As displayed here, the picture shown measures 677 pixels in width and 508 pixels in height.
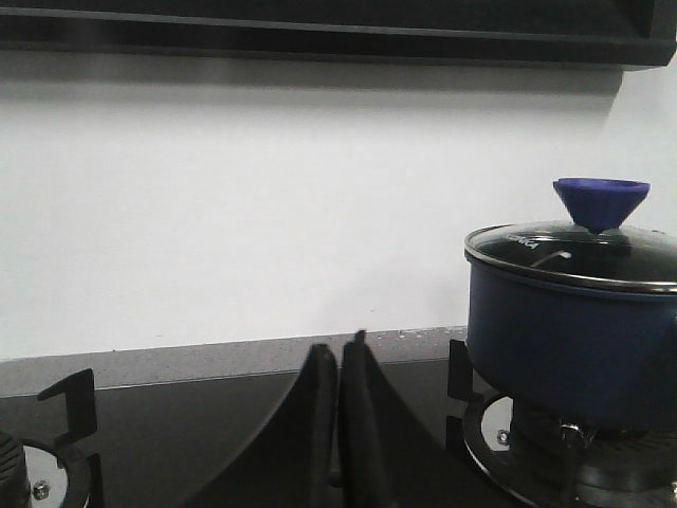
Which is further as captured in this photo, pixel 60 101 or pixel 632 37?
pixel 632 37

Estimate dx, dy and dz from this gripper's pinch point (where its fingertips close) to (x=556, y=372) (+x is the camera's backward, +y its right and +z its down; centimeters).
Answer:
(-18.5, 12.5, 4.7)

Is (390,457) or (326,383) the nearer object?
(390,457)

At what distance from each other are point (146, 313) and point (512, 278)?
0.391 metres

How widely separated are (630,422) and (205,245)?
1.330 ft

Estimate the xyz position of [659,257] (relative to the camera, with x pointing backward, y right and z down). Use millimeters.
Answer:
(-297, 181, 14)

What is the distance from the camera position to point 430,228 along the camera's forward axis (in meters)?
0.592

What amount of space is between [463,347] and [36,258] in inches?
16.26

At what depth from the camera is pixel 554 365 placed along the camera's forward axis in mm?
301

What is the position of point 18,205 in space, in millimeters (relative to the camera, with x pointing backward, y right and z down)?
(-501, -305, -26)

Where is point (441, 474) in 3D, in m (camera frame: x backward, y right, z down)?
(-0.067, 0.013, 0.031)

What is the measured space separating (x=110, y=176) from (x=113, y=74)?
0.315ft

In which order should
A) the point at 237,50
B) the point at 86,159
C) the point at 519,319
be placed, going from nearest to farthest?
1. the point at 519,319
2. the point at 237,50
3. the point at 86,159

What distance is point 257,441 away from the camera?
0.243ft

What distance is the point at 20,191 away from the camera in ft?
1.638

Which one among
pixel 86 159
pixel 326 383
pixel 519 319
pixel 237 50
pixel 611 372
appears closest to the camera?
pixel 326 383

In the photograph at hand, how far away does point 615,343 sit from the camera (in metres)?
0.281

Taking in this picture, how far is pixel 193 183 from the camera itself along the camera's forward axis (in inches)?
20.94

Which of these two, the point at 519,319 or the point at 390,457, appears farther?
the point at 519,319

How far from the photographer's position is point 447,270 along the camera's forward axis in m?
0.606

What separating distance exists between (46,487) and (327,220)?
340 millimetres

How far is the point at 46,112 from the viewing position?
491mm

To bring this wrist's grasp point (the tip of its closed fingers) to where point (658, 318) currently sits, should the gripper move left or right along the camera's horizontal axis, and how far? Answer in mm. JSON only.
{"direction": "right", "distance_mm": 165}

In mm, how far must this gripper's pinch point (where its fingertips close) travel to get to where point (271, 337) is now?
482

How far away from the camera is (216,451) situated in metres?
0.389

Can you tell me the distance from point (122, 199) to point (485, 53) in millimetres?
386

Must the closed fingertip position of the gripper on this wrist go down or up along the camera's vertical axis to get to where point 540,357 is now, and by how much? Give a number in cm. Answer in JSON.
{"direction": "down", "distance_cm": 4.0}
